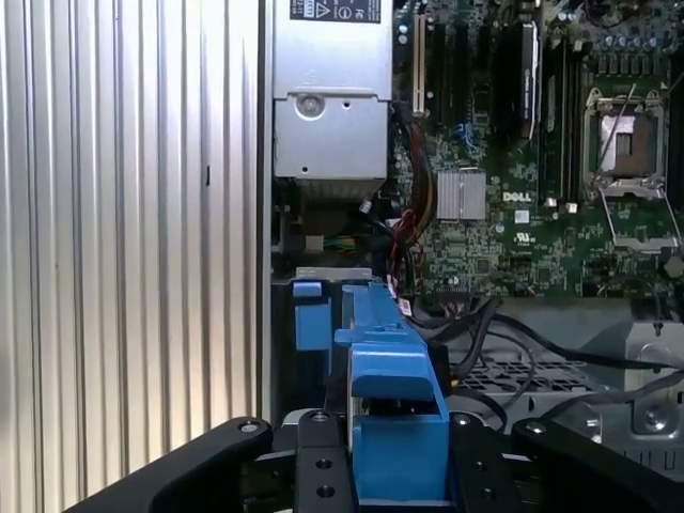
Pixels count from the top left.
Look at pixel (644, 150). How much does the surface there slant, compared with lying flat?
~2 deg.
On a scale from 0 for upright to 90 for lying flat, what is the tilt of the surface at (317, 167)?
~87 deg.
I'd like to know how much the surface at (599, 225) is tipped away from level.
~3 deg.
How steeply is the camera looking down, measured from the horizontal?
~86 deg.
